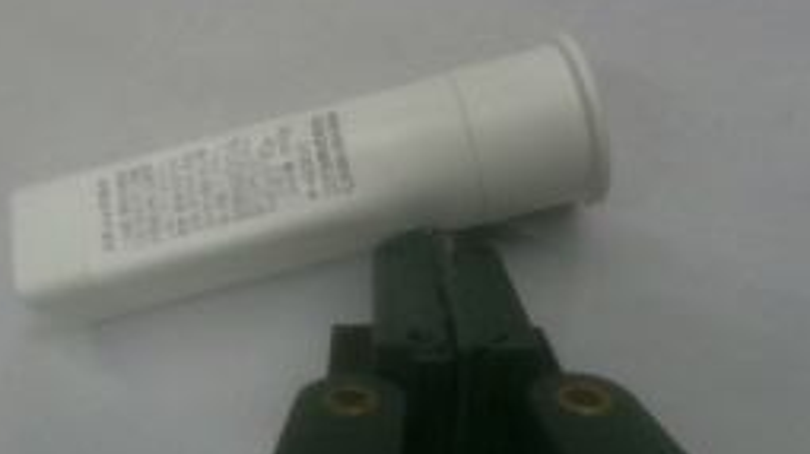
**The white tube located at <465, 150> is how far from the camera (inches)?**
4.0in

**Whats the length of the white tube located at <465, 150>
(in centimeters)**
9.0cm

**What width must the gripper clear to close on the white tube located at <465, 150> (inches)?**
0.9in

